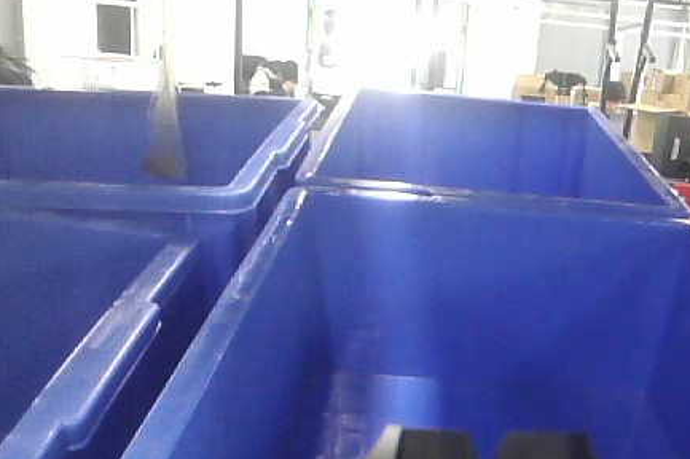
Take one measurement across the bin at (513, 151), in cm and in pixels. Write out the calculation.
Physical size ≈ 33.6 cm
Opposite edges: (323, 135), (646, 163)
Size in pixels = √((646 − 323)² + (163 − 135)²) = 324 px
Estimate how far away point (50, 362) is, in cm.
54.2
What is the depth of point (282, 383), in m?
0.535
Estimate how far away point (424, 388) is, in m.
0.690
